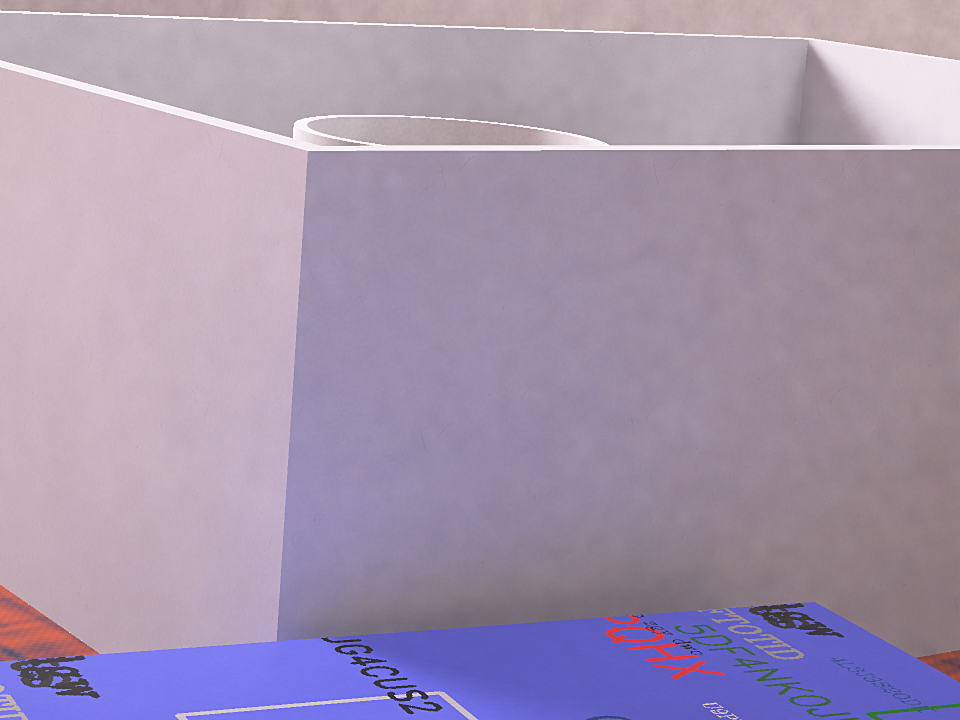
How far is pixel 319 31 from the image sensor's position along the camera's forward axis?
2.524 ft

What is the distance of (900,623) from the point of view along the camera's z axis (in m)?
0.552

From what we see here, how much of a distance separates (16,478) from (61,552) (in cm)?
2.7

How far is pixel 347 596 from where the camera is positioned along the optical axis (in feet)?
1.507

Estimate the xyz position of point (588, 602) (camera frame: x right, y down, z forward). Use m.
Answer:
(0.023, 0.051, 0.495)

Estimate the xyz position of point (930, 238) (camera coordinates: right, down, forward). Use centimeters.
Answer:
(10.1, -2.7, 53.1)

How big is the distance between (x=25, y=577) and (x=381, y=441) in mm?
128

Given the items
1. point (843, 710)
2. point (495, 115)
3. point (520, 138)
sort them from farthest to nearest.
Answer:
point (495, 115) → point (520, 138) → point (843, 710)

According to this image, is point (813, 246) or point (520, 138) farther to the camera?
point (520, 138)

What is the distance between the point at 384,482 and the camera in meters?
0.459

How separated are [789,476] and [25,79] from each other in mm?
191

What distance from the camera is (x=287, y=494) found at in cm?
44.6

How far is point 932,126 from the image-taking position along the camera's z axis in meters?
0.842

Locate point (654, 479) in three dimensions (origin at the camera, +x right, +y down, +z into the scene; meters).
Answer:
(0.037, 0.025, 0.498)

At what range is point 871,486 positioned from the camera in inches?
21.12

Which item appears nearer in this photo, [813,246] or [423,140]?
[813,246]

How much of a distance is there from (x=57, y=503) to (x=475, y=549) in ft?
0.354

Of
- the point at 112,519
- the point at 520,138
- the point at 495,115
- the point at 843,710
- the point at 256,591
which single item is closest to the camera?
the point at 843,710

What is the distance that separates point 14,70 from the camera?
537 mm

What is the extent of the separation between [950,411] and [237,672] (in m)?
0.201

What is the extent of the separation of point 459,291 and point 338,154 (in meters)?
0.040

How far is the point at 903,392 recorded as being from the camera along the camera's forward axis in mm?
536

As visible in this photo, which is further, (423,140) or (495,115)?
(495,115)
